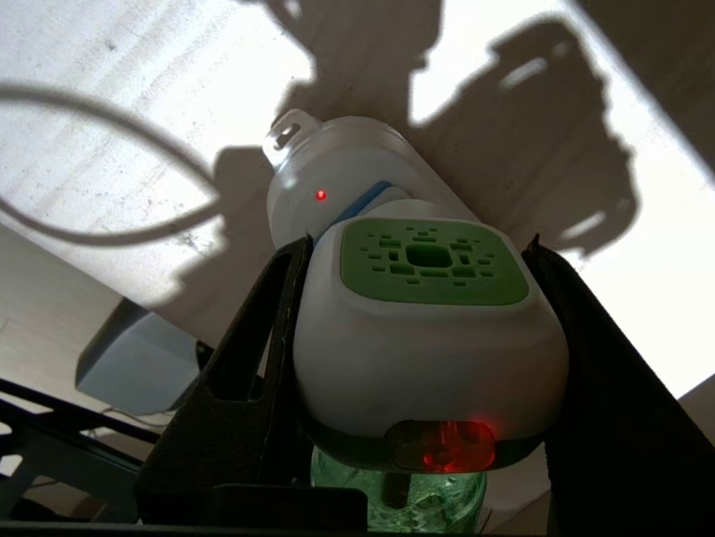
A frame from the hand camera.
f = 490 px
Query: Tell which is farther away: the point at (6, 328) or the point at (76, 56).
Result: The point at (6, 328).
Query: How far does the camera sit from the point at (308, 118)? [centimetres] Roughly is fine. Say it as you would aloud.
Result: Seventeen centimetres.
Query: Which one is farther, camera-wise: the point at (415, 412) or the point at (125, 210)?
Result: The point at (125, 210).
Query: How far is the point at (609, 170) from me, looking through this camera? [centimetres] Roughly is fine. Say it as you would aloud.
Result: Nineteen centimetres.
